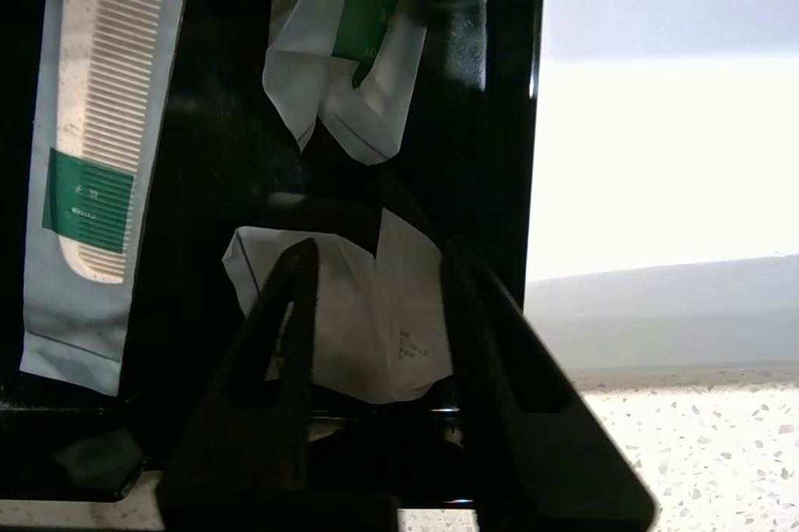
Does the green label located at (88, 188) measure less than 5.3 cm from side to side?
=> yes
